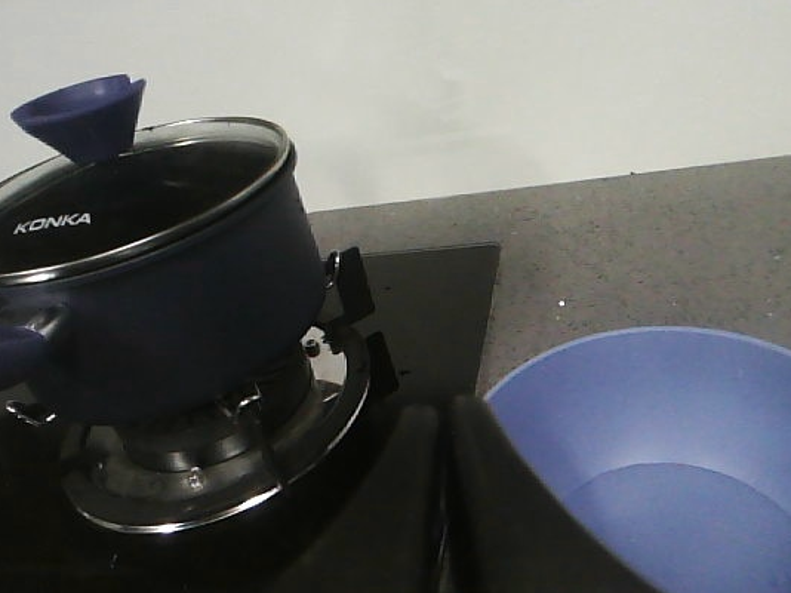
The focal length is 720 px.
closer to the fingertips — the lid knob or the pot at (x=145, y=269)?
the pot

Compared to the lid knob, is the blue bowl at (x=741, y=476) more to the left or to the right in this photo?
right

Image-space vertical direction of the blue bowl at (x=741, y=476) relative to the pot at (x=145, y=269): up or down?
down

